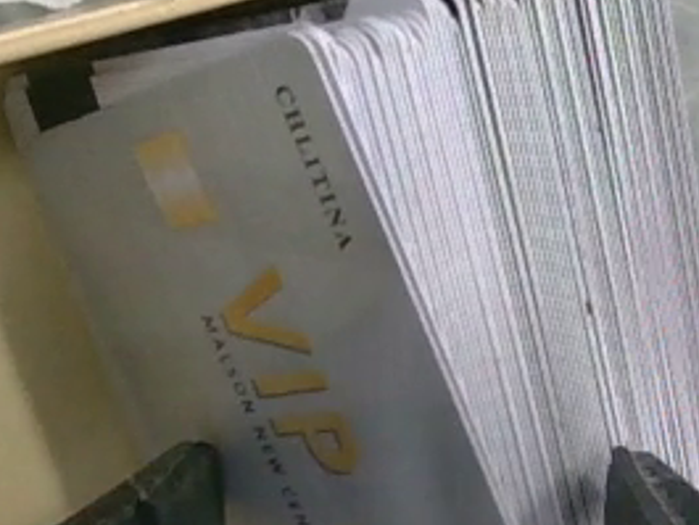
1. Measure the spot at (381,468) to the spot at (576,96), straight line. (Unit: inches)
2.0 in
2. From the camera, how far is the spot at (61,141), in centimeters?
14.4 cm
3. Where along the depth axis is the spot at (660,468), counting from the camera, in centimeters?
12.8 cm
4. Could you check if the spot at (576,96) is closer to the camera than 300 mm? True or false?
true
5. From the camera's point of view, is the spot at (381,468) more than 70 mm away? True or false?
true
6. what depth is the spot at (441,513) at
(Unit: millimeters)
137 mm
